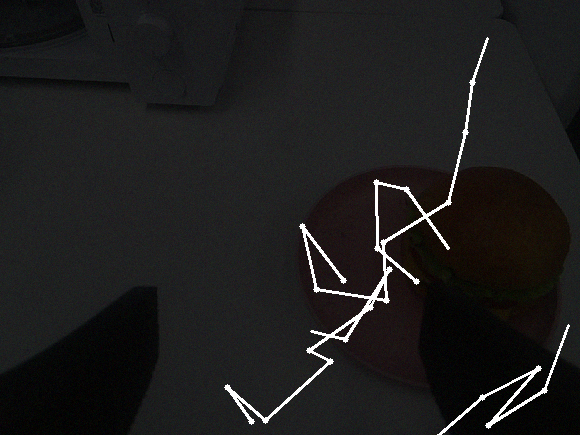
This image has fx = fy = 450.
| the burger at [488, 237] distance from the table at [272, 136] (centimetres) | 27.8 |
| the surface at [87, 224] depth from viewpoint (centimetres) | 43.4 |
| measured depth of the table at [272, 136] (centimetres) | 51.0 |
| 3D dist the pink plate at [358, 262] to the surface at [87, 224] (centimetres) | 25.8 |
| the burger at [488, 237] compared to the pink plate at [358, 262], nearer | burger |
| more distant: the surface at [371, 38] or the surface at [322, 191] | surface at [371, 38] |
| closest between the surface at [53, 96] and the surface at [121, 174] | surface at [121, 174] |
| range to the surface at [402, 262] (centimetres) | 36.1 |
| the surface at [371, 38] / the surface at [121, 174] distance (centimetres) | 38.5 |
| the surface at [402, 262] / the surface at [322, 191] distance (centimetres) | 12.6 |
